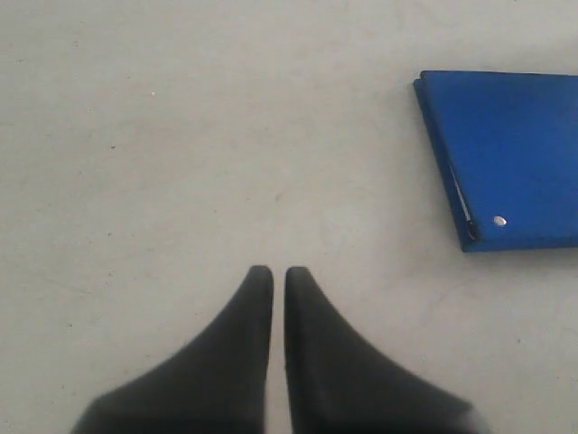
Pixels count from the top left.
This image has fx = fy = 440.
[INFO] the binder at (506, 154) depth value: 32.5 cm
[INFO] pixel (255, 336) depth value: 7.9 cm
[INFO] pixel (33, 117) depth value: 31.4 cm
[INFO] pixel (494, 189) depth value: 30.7 cm
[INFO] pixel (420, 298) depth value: 28.3 cm
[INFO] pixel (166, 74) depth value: 34.8 cm
